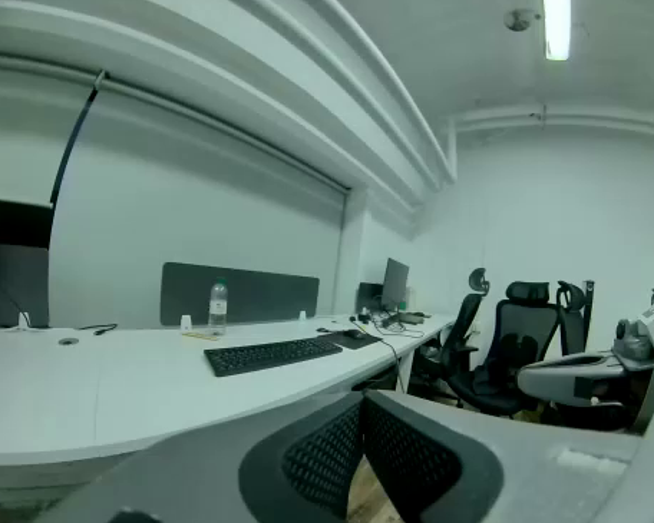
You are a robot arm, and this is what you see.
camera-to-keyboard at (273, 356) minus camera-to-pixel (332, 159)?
-0.83 m.

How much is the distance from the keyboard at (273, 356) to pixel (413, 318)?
1.23 m.

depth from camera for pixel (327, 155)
1.41 m.

